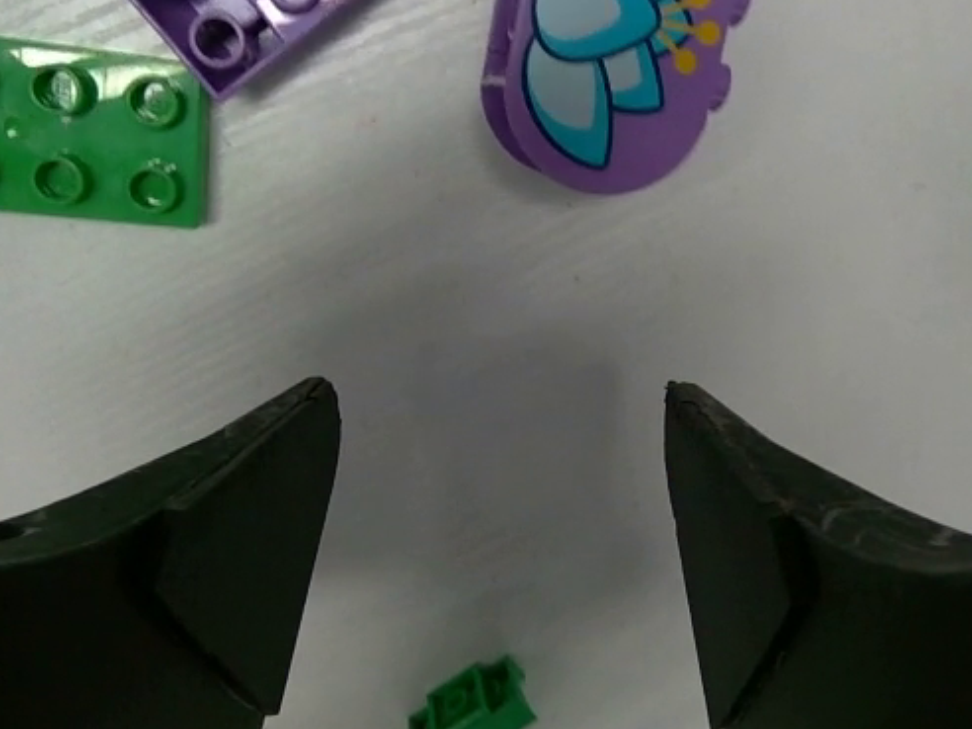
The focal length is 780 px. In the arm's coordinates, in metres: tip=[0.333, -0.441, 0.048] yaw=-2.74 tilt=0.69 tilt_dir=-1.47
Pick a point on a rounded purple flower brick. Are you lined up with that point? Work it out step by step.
Rounded purple flower brick: pixel (617, 8)
Where the gripper would land, going straight down: (472, 353)
Offset right in the picture ≈ 0.022 m
Offset up in the picture ≈ 0.071 m
Picture right, in the arm's axes = (cos(yaw), sin(yaw)) = (cos(-2.74), sin(-2.74)) = (-0.920, -0.391)
Picture up, in the arm's axes = (-sin(yaw), cos(yaw)) = (0.391, -0.920)
Move = offset right · picture right + offset up · picture up = 0.022 · (-0.920, -0.391) + 0.071 · (0.391, -0.920) = (0.008, -0.074) m
New position = tip + move = (0.333, -0.441) + (0.008, -0.074) = (0.341, -0.515) m
Length of the move = √(0.008² + (-0.074)²) = 0.074 m
Lined up (within 0.02 m)? 0.074 ≥ 0.02, so no
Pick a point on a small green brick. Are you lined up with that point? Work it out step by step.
Small green brick: pixel (467, 708)
Where the gripper would land, going straight down: (472, 353)
Offset right in the picture ≈ -0.004 m
Offset up in the picture ≈ -0.091 m
Picture right, in the arm's axes = (cos(yaw), sin(yaw)) = (cos(-2.74), sin(-2.74)) = (-0.920, -0.391)
Picture up, in the arm's axes = (-sin(yaw), cos(yaw)) = (0.391, -0.920)
Move = offset right · picture right + offset up · picture up = -0.004 · (-0.920, -0.391) + (-0.091) · (0.391, -0.920) = (-0.032, 0.085) m
New position = tip + move = (0.333, -0.441) + (-0.032, 0.085) = (0.301, -0.356) m
Length of the move = √((-0.032)² + 0.085²) = 0.091 m
Lined up (within 0.02 m)? 0.091 ≥ 0.02, so no
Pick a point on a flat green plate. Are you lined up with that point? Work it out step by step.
Flat green plate: pixel (58, 137)
Where the gripper would land, going straight down: (472, 353)
Offset right in the picture ≈ -0.078 m
Offset up in the picture ≈ 0.050 m
Picture right, in the arm's axes = (cos(yaw), sin(yaw)) = (cos(-2.74), sin(-2.74)) = (-0.920, -0.391)
Picture up, in the arm's axes = (-sin(yaw), cos(yaw)) = (0.391, -0.920)
Move = offset right · picture right + offset up · picture up = -0.078 · (-0.920, -0.391) + 0.050 · (0.391, -0.920) = (0.091, -0.016) m
New position = tip + move = (0.333, -0.441) + (0.091, -0.016) = (0.424, -0.457) m
Length of the move = √(0.091² + (-0.016)²) = 0.092 m
Lined up (within 0.02 m)? 0.092 ≥ 0.02, so no
